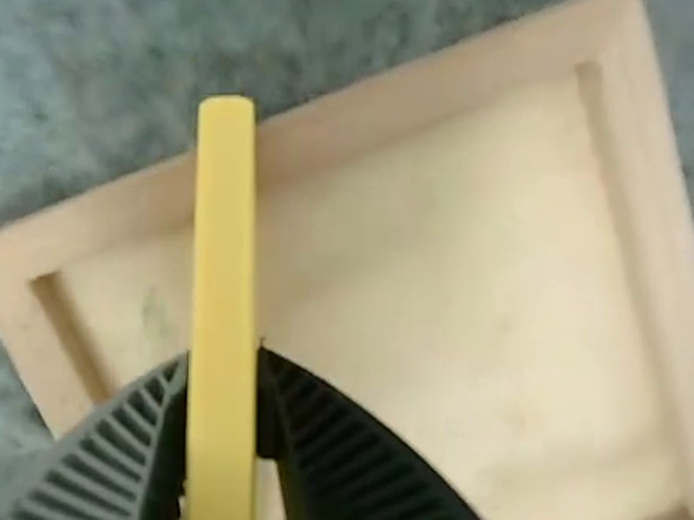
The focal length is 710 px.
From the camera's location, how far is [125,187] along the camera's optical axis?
4.18 inches

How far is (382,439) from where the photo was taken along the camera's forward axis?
9.9 centimetres

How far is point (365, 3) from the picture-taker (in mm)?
106

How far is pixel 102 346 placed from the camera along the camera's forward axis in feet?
0.40

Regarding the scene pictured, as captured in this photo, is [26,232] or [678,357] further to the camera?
[678,357]

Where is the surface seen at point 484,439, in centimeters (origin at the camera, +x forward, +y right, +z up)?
(13.5, 2.5, -3.3)

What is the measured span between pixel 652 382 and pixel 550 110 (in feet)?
0.18

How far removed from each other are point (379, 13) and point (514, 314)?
56 mm

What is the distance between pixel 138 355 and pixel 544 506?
8.2cm

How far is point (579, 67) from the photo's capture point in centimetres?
11.2

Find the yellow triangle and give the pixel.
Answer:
[224,259]

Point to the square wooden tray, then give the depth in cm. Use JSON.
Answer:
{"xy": [449, 75], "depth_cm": 10.6}

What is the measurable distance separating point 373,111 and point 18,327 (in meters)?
0.07

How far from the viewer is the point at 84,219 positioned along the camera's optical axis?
10.7cm

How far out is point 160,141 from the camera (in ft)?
0.36

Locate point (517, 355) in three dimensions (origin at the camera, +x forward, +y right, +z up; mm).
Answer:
(130, 30, -17)

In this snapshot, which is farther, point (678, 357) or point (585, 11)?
point (678, 357)

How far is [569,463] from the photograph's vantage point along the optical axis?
13.8cm
